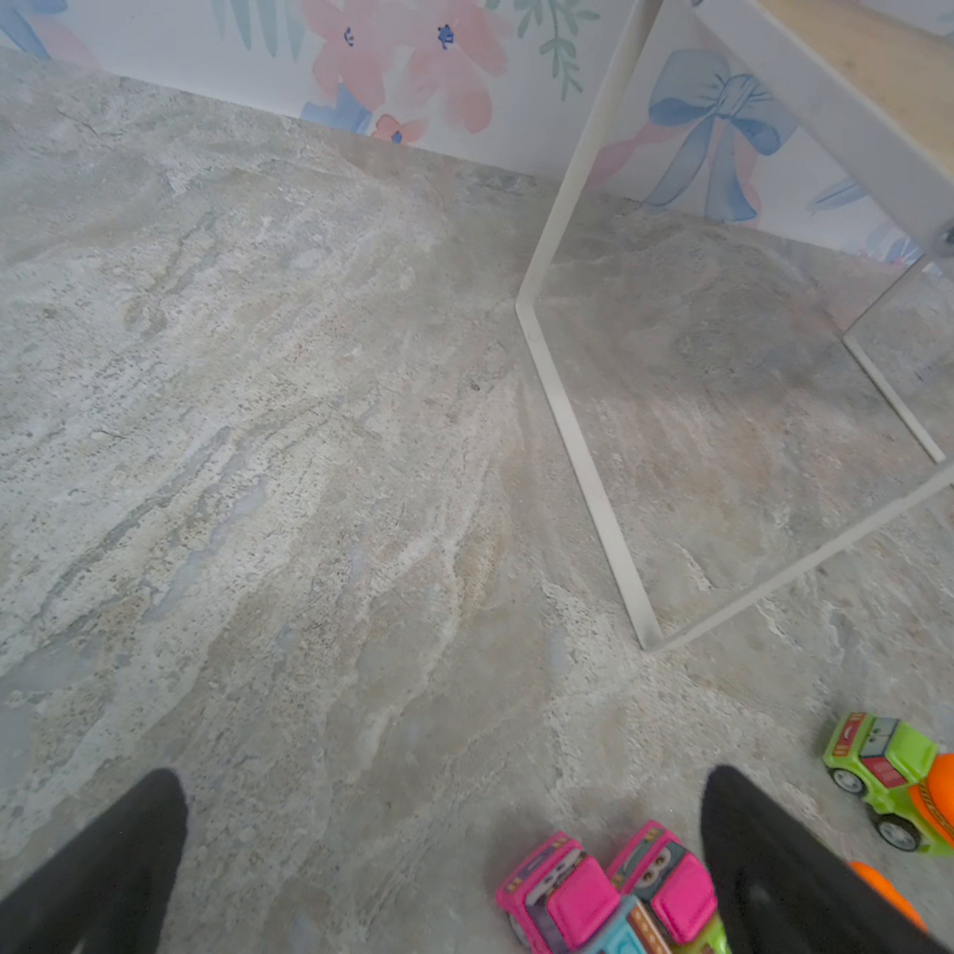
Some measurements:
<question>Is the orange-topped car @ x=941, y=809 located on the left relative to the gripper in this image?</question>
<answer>no</answer>
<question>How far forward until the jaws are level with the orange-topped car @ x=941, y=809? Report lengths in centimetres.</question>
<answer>6.0</answer>
